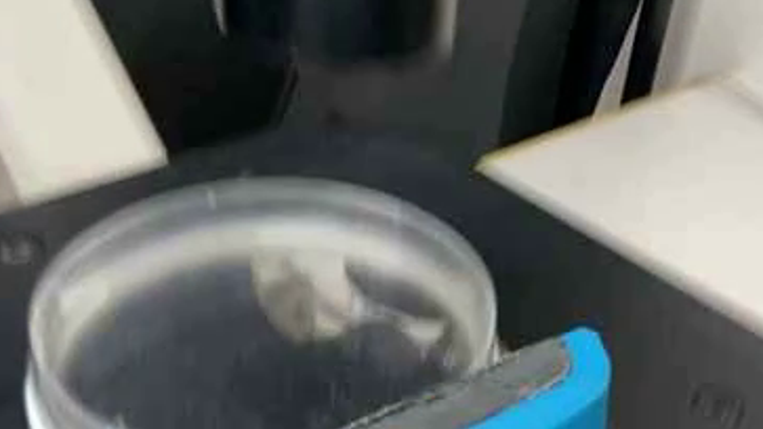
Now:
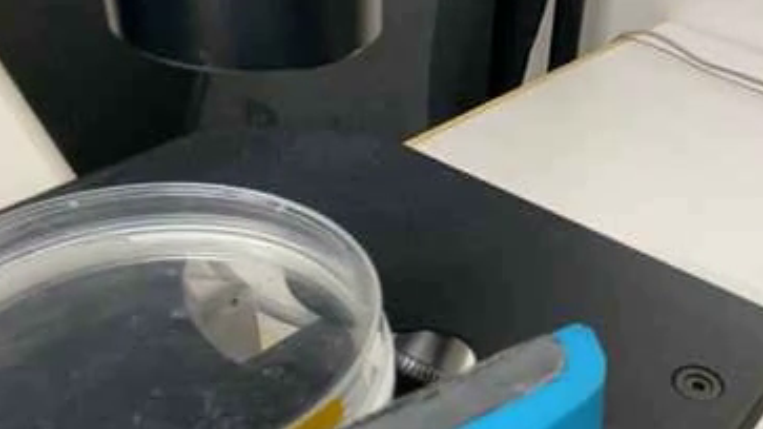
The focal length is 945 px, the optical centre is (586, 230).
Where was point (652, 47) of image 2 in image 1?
[727, 91]
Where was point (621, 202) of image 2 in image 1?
[677, 240]
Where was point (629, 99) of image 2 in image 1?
[697, 141]
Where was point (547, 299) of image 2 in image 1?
[582, 312]
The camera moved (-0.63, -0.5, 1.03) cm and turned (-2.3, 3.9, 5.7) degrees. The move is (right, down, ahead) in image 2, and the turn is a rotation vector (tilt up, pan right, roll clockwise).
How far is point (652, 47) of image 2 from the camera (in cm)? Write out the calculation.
In image 1: (727, 91)
Lens distortion: small
With the camera's turn undone = (727, 91) rotated by (2.3, -3.9, -5.7) degrees = (646, 43)
Disparity in x = 646 - 652 = -6 px, too small to triangulate
Depth by eye ≈ 93.2 cm
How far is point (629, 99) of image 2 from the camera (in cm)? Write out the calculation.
In image 1: (697, 141)
Lens distortion: small
With the camera's turn undone = (697, 141) rotated by (2.3, -3.9, -5.7) degrees = (621, 96)
Disparity in x = 621 - 629 = -8 px, too small to triangulate
Depth by eye ≈ 83.7 cm
